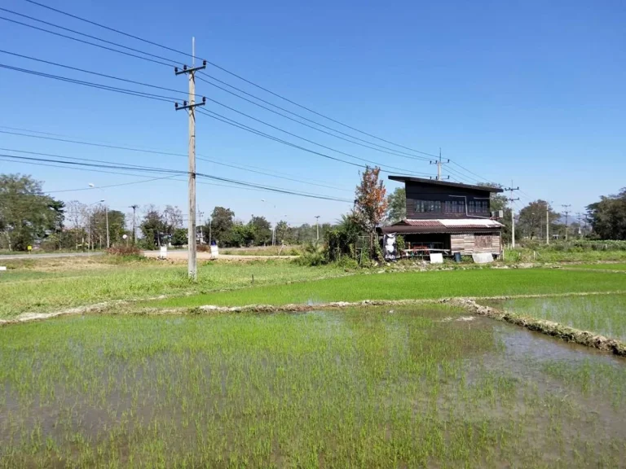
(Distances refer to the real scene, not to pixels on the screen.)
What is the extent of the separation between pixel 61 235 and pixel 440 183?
166 ft

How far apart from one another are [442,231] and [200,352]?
2679 centimetres

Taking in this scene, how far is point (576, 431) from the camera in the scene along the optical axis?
4.80 m

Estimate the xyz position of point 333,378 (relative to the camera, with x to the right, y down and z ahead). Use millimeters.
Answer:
(328, 2273, 6816)

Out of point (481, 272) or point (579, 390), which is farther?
point (481, 272)

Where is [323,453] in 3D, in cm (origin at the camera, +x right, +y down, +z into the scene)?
(11, 227, 446)

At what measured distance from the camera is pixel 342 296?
54.1 feet

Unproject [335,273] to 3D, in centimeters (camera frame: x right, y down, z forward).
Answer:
(141, 243, 2706)

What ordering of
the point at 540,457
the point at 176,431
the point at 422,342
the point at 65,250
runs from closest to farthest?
the point at 540,457, the point at 176,431, the point at 422,342, the point at 65,250

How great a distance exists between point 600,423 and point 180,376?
5903mm

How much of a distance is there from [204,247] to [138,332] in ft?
143

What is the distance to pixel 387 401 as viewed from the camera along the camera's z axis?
19.1 feet

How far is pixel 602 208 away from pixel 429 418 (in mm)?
72957

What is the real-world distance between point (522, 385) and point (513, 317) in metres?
5.43

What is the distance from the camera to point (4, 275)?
2528cm

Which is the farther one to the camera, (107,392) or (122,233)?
(122,233)

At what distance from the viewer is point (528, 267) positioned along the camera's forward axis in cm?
2894

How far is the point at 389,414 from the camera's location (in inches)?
211

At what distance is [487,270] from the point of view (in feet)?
88.2

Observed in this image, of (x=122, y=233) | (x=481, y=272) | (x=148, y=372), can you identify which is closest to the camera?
(x=148, y=372)

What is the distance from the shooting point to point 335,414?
211 inches

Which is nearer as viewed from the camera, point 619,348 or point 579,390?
point 579,390

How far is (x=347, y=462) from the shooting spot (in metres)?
4.21
